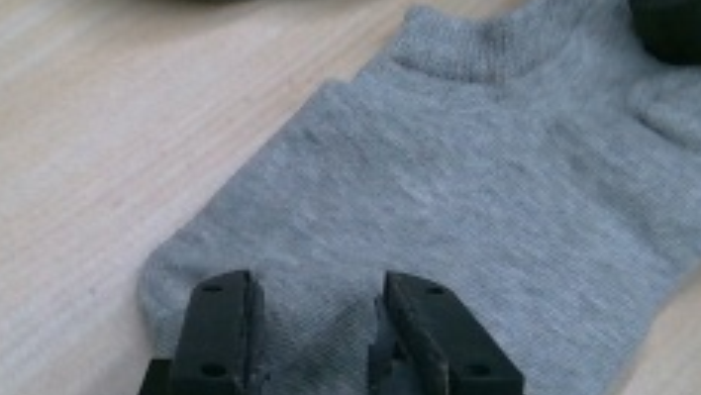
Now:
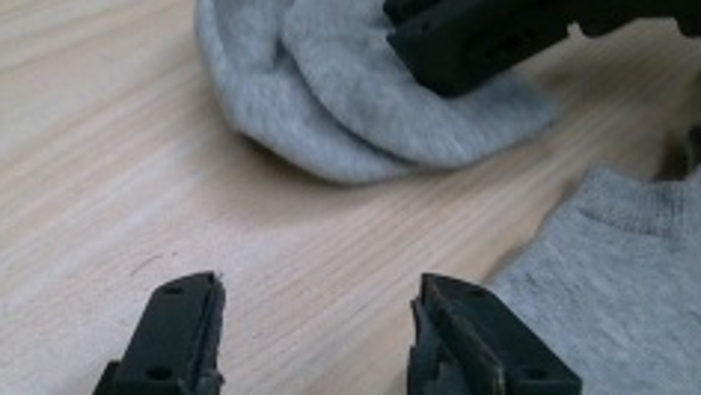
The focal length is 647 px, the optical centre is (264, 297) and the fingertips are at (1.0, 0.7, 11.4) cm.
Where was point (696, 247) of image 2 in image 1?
[525, 94]
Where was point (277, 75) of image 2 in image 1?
out of view
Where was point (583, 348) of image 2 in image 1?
[375, 210]
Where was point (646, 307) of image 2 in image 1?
[453, 160]
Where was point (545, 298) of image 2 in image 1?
[328, 156]
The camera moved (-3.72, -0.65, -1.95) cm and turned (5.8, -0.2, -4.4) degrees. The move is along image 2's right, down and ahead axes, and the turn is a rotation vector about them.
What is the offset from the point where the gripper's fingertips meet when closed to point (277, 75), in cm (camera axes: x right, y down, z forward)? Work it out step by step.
Same point in image 1: out of view, so can't triangulate
Depth ≈ 17.3 cm
Right of the camera = (x − centre x) × depth / focal length = (277 − 264) × 17.3 / 647 = 0.3 cm
Down from the camera = (y − centre y) × depth / focal length = (75 − 297) × 17.3 / 647 = -5.9 cm
Offset = (right, down, depth) − fingertips = (0.3, -5.9, 17.3) − (1.0, 0.7, 11.4) = (-0.7, -6.6, 5.9) cm
Between the fingers? no
